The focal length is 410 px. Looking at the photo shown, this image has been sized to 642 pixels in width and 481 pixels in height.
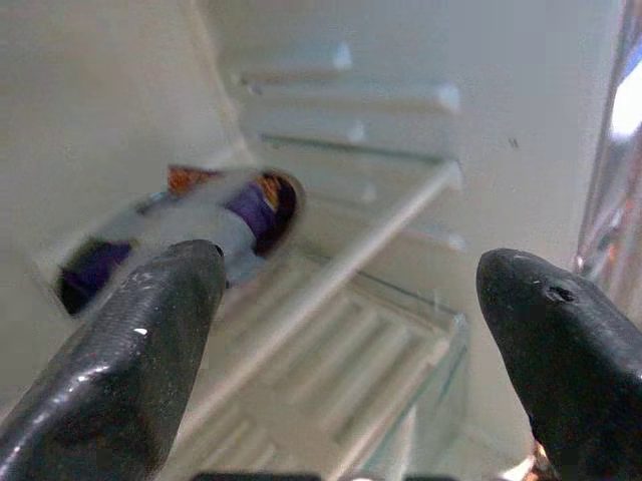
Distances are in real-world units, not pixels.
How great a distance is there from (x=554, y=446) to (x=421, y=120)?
0.269 meters

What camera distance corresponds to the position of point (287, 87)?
1.232 feet

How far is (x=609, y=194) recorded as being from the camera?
267 millimetres

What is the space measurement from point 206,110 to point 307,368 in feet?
0.927

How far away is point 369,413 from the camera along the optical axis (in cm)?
34.4

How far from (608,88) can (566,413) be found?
22.7cm

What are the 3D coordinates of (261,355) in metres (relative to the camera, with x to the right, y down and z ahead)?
(-0.032, 0.061, 0.214)

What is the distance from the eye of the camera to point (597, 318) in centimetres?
6.4

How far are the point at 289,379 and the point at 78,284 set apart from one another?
0.205 m

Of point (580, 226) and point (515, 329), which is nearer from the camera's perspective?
point (515, 329)

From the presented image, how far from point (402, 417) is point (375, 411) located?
1.46 inches

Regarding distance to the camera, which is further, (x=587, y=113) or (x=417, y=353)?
(x=417, y=353)

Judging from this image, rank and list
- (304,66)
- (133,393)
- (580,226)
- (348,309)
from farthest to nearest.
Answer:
(348,309) → (304,66) → (580,226) → (133,393)

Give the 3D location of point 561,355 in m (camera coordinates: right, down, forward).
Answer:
(0.040, 0.020, 0.068)

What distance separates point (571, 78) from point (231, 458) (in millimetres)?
365

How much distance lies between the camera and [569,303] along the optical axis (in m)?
0.068

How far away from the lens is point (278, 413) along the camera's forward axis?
14.09 inches

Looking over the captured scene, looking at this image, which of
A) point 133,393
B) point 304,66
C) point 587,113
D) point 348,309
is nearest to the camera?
point 133,393

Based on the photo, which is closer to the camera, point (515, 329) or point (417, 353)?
point (515, 329)

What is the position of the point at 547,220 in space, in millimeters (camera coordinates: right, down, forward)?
(164, -14, 297)

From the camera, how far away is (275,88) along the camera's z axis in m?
0.387

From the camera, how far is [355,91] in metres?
0.330

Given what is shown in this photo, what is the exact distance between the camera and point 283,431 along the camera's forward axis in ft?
1.129
